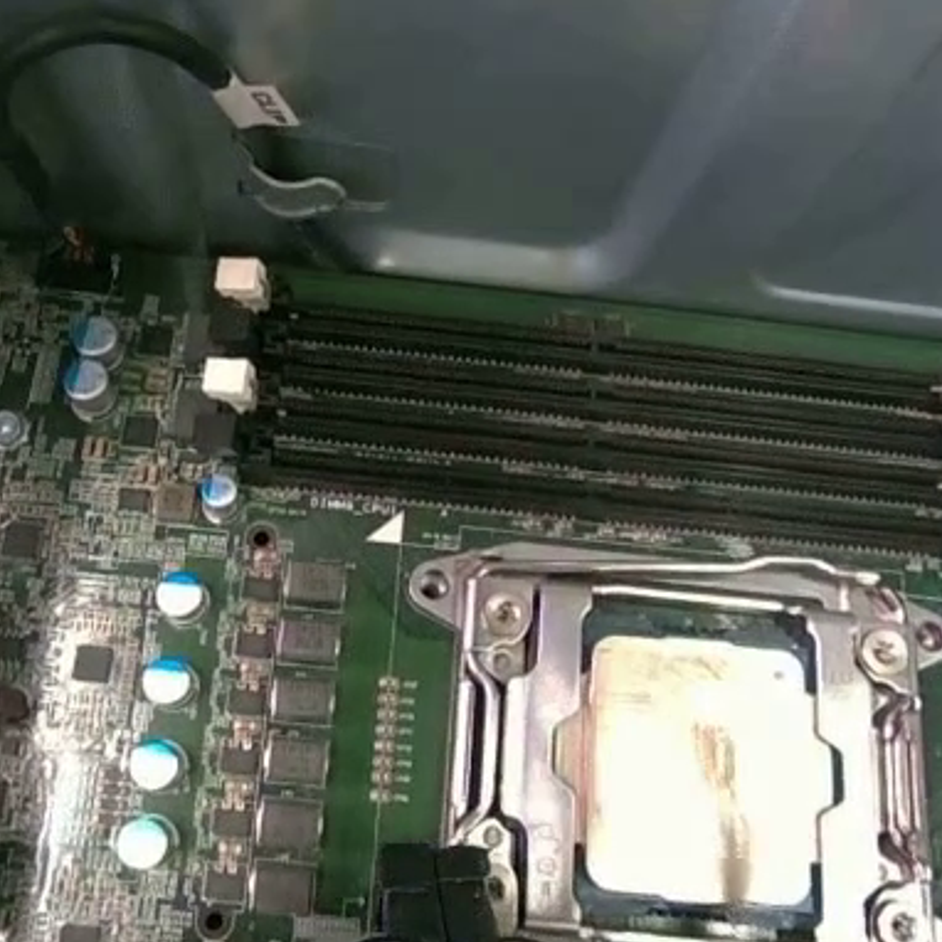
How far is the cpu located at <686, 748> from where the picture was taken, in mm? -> ~167 mm.
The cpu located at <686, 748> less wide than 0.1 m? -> Yes.
